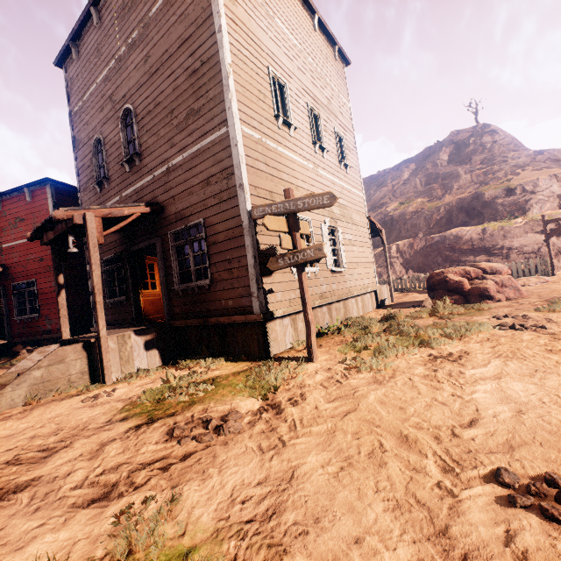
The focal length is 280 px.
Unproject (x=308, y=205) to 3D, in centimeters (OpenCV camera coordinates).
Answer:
(49, -134, 502)

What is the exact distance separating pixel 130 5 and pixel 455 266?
65.0ft

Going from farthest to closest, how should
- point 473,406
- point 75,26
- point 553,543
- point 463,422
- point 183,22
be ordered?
1. point 75,26
2. point 183,22
3. point 473,406
4. point 463,422
5. point 553,543

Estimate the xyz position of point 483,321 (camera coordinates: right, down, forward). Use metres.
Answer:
(4.76, 0.96, 6.59)

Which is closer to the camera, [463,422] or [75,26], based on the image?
[463,422]

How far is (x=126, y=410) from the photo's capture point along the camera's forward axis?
4160 millimetres

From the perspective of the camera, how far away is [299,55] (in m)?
8.85

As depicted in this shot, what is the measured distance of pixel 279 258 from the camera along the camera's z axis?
5281 millimetres

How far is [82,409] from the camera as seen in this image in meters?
4.52

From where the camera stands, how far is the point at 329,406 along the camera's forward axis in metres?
3.30

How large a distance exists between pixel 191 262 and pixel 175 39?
5386mm

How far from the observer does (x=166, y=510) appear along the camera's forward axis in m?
2.06

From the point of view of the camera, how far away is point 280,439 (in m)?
2.78

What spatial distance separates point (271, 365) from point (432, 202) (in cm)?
3076

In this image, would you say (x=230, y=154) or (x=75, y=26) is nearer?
(x=230, y=154)

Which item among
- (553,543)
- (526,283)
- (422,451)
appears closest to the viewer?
(553,543)

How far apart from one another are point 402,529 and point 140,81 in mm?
10376

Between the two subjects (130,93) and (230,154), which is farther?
(130,93)

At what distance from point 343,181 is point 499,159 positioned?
110 feet

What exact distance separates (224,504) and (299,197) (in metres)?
4.42

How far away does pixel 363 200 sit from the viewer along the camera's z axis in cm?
1224

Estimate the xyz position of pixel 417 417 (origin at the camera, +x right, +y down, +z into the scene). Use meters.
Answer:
(1.38, 1.38, 2.81)

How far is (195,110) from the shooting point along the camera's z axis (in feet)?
21.4
